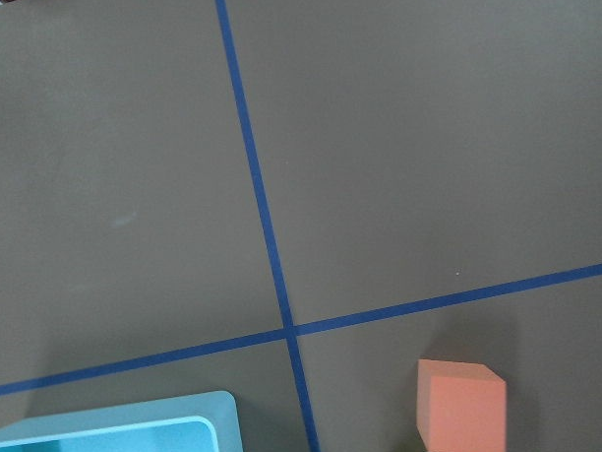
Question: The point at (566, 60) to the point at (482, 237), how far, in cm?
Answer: 18.9

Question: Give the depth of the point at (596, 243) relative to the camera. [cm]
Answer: 42.3

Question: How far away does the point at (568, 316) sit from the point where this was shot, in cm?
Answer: 42.1

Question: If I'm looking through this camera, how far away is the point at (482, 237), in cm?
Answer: 43.2

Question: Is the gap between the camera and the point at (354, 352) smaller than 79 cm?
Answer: yep

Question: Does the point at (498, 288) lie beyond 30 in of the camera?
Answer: nope

